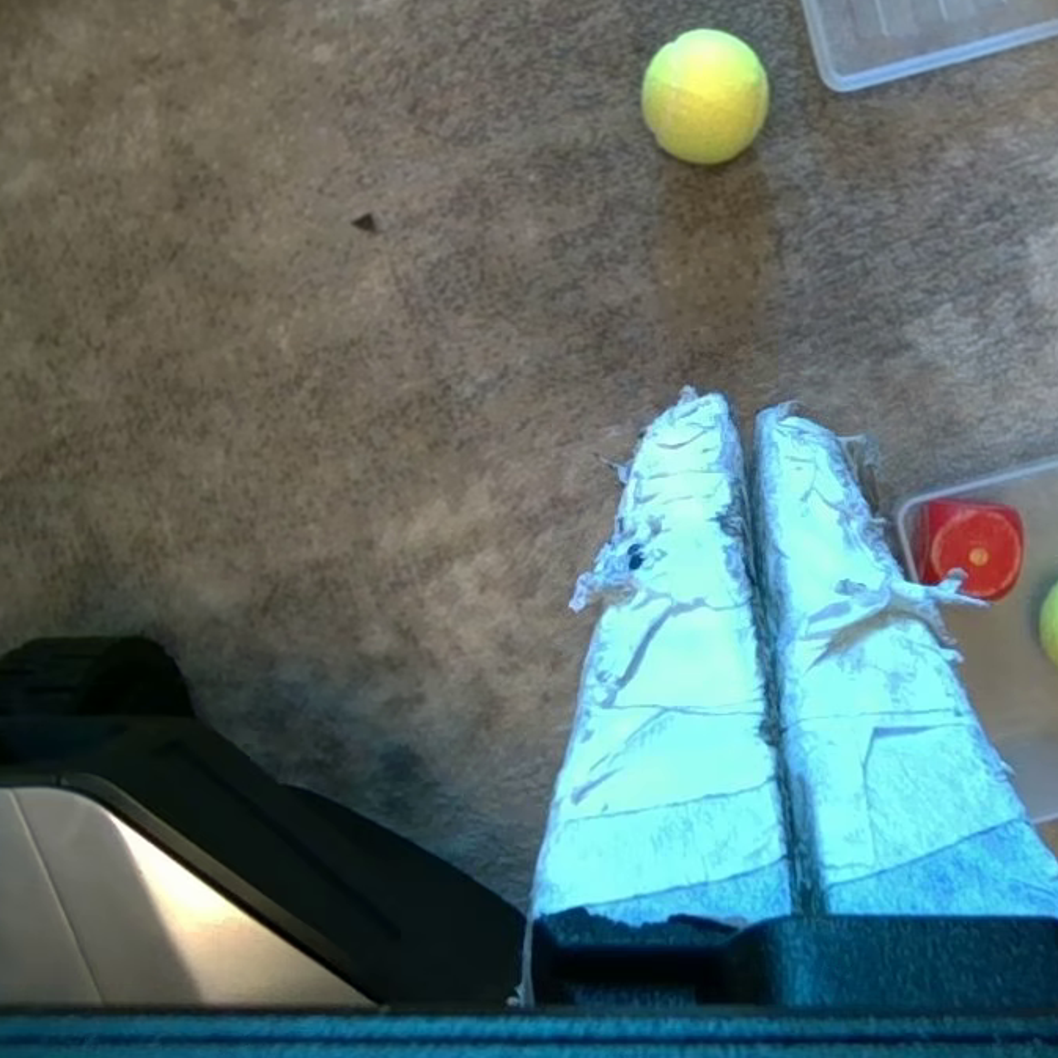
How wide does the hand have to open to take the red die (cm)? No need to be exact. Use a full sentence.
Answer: The breadth of the red die is about 6 centimeters.
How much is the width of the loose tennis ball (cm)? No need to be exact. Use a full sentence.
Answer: The width across the loose tennis ball works out to 6 centimeters.
